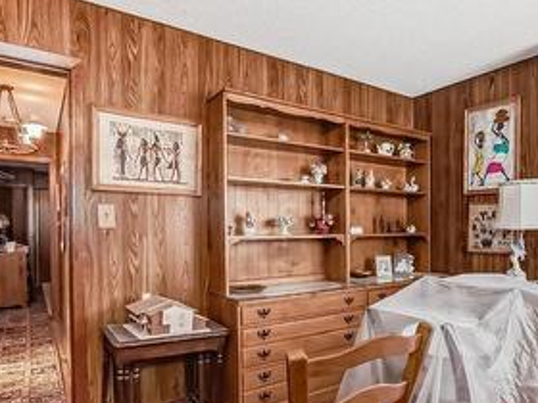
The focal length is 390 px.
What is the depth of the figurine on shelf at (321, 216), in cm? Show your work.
Opposite edges: (326, 196), (309, 230)
Actual span ≈ 31.5 cm
Apparent span = sqrt((326 - 309)^2 + (230 - 196)^2) = 38 px
Distance from the camera = focal length * actual span / apparent span = 390 * 31.5 / 38 = 323.3 cm
